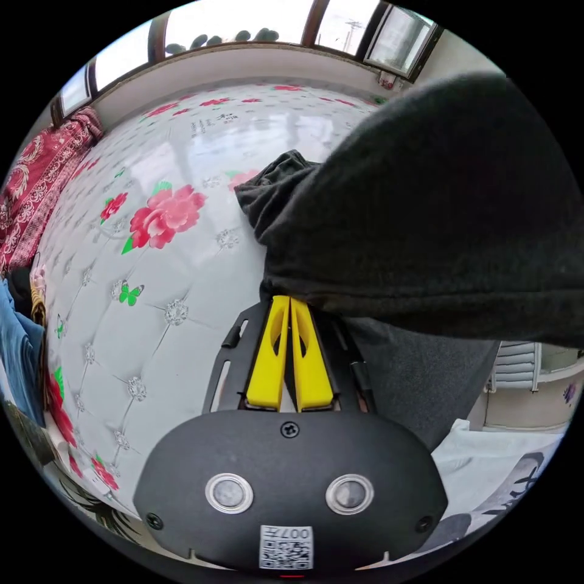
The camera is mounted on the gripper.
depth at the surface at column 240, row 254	24cm
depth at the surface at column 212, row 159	30cm
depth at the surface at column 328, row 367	7cm
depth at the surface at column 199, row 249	23cm
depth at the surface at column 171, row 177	27cm
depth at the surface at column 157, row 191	25cm
